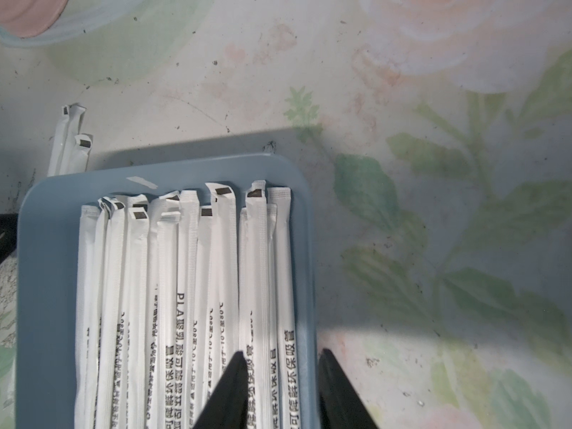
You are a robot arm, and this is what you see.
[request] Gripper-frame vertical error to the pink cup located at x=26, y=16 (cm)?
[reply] 14.1 up
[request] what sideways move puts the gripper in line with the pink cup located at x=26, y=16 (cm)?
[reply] 21.0 left
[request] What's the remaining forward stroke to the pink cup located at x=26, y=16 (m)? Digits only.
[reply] 0.187
